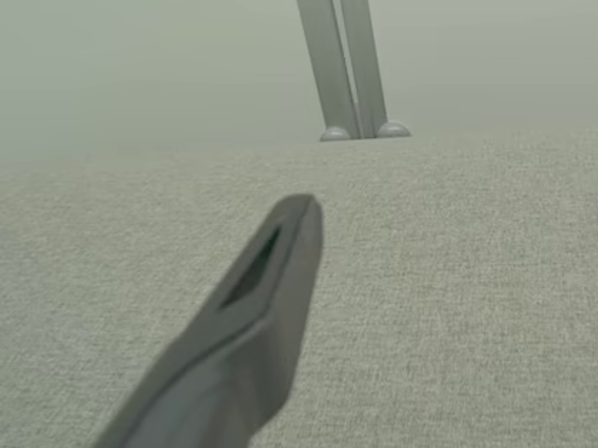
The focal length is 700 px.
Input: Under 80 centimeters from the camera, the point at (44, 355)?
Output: yes
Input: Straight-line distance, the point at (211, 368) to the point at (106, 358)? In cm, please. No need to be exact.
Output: Roughly 27 centimeters.
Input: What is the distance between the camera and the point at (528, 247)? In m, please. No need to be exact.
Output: 0.33 meters.
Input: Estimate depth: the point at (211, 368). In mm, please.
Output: 83 millimeters from the camera.
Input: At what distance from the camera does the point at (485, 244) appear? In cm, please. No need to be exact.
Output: It's roughly 34 centimeters from the lens.
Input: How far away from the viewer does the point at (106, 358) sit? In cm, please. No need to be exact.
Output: It's 33 centimeters away.
